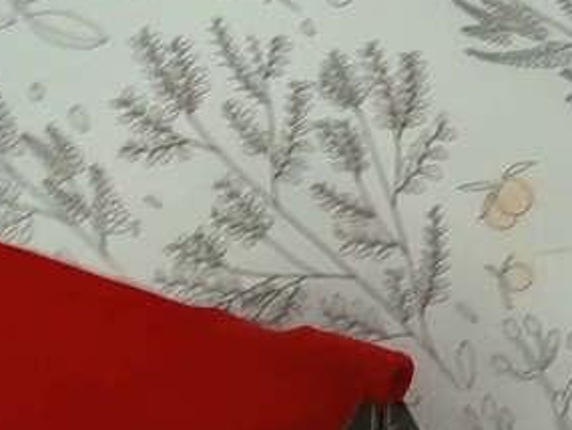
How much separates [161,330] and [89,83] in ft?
0.22

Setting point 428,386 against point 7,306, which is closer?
point 428,386

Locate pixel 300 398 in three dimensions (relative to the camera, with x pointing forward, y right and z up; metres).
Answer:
(0.200, 0.004, -0.047)

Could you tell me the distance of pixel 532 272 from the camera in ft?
0.64

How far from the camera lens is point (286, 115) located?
0.689 ft

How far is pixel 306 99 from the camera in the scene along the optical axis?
0.21m

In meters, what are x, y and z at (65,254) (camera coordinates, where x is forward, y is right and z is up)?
(0.212, -0.056, -0.011)

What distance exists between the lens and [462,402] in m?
0.19

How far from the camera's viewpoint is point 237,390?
20.4cm

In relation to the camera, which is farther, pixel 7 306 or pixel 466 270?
pixel 7 306

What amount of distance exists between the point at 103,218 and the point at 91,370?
0.133 feet

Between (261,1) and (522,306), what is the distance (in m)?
0.10

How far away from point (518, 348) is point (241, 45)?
0.11 meters

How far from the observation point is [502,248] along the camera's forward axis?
19.7cm

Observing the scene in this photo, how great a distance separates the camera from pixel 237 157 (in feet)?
0.69

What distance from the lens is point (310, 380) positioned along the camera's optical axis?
0.20 metres

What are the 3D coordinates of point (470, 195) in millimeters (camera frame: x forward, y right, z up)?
(200, 47, 5)

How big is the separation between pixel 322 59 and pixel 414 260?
57 millimetres

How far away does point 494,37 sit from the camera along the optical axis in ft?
0.68

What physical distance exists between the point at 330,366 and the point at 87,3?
11.4cm
